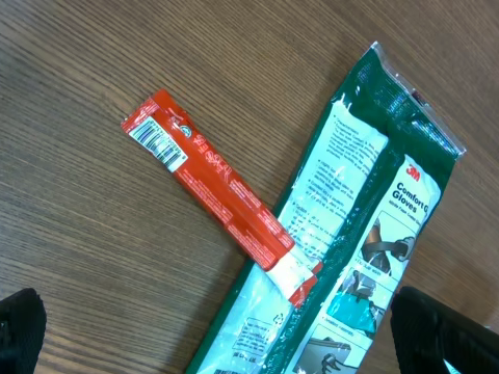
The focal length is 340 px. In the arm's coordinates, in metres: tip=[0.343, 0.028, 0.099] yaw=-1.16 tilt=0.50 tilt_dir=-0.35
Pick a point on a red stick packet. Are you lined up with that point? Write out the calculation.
Red stick packet: pixel (158, 125)
Going straight down, the gripper lands at: (151, 226)
Offset right in the image ≈ 0.004 m
Offset up in the image ≈ 0.059 m
Image right, in the arm's axes = (cos(yaw), sin(yaw)) = (cos(-1.16), sin(-1.16)) = (0.399, -0.917)
Image up, in the arm's axes = (-sin(yaw), cos(yaw)) = (0.917, 0.399)
Move = offset right × image right + offset up × image up = 0.004 × (0.399, -0.917) + 0.059 × (0.917, 0.399) = (0.056, 0.020) m
New position = tip + move = (0.343, 0.028) + (0.056, 0.020) = (0.399, 0.048) m
Distance to move = √(0.056² + 0.020²) = 0.059 m
Lined up (within 0.02 m)? 0.059 ≥ 0.02, so no
